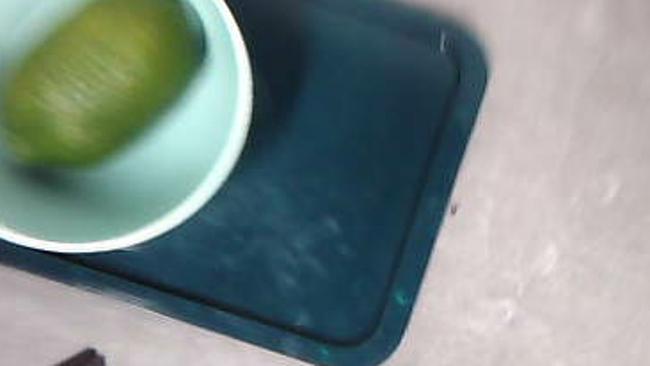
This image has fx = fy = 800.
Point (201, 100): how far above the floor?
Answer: 2.3 cm.
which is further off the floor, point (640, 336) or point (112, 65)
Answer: Point (112, 65).
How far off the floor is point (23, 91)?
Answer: 4.9 cm.
